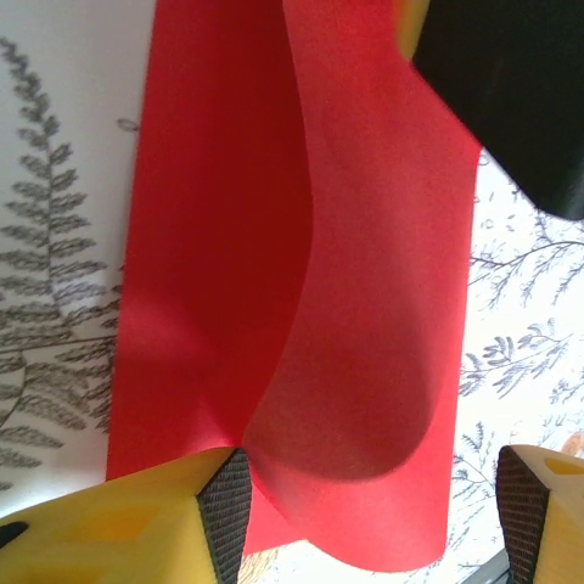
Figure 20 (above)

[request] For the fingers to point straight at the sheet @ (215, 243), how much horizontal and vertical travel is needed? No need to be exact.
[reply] 0.03 m left; 0.04 m up
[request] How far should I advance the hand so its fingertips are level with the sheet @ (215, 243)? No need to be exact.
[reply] About 0.02 m
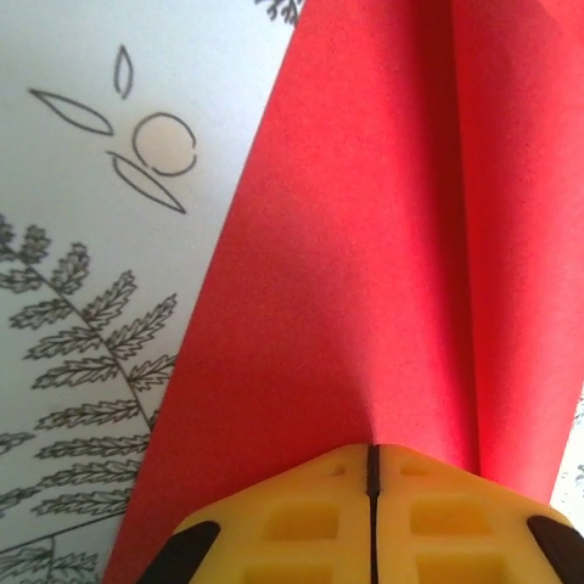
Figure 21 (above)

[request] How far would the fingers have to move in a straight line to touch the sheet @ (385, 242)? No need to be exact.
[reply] About 0.05 m
